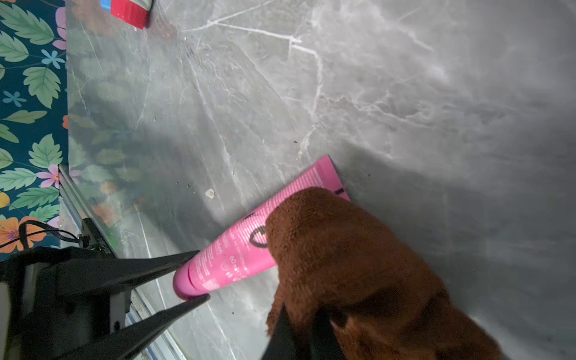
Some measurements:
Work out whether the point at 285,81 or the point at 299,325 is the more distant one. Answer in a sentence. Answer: Of the point at 285,81 and the point at 299,325, the one sitting further away is the point at 285,81.
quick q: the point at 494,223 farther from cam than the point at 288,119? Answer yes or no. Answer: No.
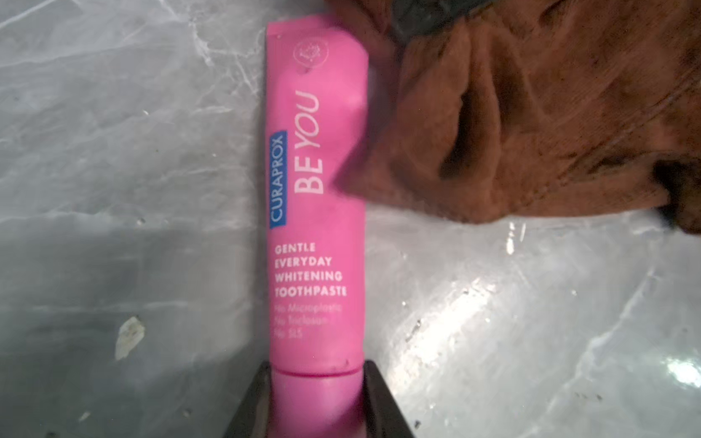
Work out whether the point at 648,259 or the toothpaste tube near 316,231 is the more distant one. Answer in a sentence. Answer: Of the point at 648,259 and the toothpaste tube near 316,231, the one sitting further away is the point at 648,259.
